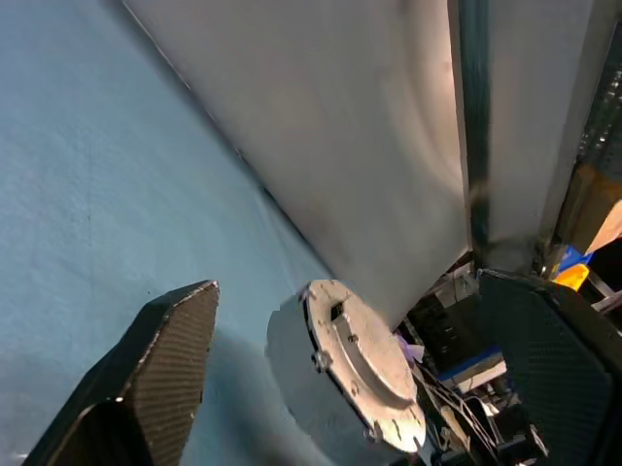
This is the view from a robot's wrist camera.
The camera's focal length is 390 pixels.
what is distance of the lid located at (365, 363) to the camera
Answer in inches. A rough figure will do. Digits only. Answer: 6
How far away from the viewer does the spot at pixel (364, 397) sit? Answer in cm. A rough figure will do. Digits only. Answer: 15
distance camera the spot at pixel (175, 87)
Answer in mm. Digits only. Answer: 423
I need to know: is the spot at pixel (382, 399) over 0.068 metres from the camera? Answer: yes
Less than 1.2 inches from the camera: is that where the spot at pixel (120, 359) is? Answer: no
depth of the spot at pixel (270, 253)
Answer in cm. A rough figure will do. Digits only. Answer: 46
